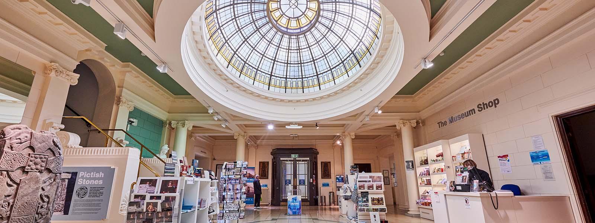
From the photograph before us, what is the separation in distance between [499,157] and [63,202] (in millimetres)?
9102

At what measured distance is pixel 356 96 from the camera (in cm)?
911

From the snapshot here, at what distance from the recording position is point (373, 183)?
24.7ft

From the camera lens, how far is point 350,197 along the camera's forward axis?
8773mm

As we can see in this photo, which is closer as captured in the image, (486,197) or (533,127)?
(486,197)

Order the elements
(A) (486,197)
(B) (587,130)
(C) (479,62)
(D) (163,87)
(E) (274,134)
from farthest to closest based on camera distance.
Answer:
(E) (274,134) → (D) (163,87) → (C) (479,62) → (B) (587,130) → (A) (486,197)

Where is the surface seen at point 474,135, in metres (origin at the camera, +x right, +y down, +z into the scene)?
(4.93, 0.67, 7.07)

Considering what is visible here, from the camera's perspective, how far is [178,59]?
5656 mm

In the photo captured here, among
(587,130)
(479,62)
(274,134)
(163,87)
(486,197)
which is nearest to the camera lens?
(486,197)

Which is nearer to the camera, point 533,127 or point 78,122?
point 533,127

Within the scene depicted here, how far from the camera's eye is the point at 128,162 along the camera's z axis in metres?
4.37

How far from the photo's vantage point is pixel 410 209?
31.8 ft

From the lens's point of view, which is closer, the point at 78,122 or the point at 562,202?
the point at 562,202

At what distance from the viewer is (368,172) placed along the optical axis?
17.9m

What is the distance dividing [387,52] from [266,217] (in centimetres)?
722

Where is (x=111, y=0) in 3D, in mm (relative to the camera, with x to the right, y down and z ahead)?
(-2780, -1656, 3795)

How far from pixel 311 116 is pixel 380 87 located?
3.52 metres

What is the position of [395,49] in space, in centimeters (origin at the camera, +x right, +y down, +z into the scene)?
(250, -158, 647)

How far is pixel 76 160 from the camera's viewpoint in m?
4.36

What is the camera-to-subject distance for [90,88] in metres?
7.64

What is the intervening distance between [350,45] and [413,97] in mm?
3216

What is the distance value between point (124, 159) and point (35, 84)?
257 centimetres

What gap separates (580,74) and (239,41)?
9.33 metres
